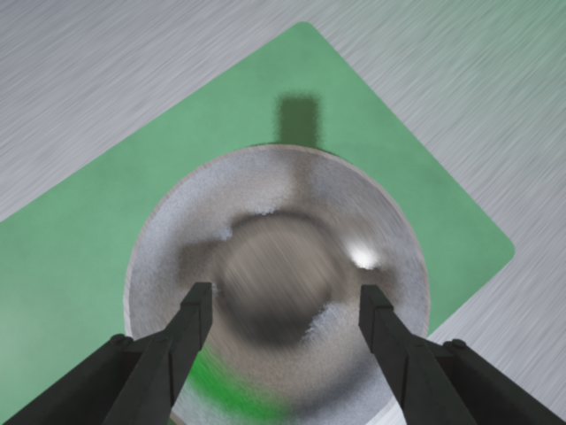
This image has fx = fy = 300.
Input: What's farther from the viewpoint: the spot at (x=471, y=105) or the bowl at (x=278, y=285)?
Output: The spot at (x=471, y=105)
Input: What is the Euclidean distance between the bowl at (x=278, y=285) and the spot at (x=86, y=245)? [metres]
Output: 0.138 m
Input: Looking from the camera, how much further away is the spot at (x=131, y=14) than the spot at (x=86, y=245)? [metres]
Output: 0.038 m
